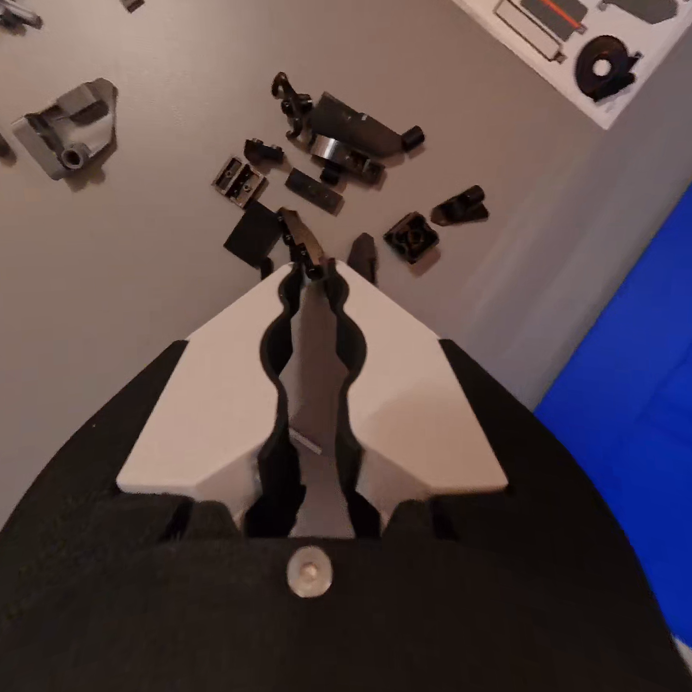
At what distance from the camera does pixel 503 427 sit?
3.09 inches

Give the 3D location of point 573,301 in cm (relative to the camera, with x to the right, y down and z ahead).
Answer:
(10.2, -2.2, 18.4)

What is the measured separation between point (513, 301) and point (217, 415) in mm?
149

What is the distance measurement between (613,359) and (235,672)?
170 millimetres

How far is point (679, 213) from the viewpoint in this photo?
0.565 feet

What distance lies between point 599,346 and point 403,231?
0.319ft

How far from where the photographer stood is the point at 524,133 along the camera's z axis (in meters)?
0.162

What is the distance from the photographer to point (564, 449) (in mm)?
75

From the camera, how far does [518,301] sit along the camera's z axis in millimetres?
182

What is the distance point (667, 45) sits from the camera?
15.9cm

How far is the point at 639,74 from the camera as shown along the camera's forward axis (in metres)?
0.161

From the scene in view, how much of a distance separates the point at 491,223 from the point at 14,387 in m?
0.223

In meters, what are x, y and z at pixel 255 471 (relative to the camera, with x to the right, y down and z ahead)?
(-0.016, 0.021, 0.070)

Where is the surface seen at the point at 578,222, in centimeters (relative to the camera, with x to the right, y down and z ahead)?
(10.1, -5.6, 17.5)

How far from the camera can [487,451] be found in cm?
7.4

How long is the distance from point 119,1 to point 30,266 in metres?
0.113

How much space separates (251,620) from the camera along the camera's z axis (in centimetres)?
4.8

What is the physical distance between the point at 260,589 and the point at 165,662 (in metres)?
0.012
